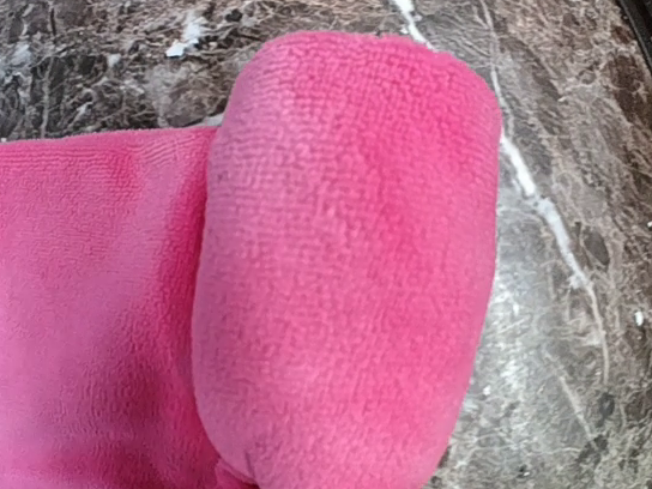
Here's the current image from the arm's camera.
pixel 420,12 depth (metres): 0.12
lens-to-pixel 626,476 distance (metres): 0.11
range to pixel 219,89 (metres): 0.12
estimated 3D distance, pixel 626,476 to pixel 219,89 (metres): 0.20
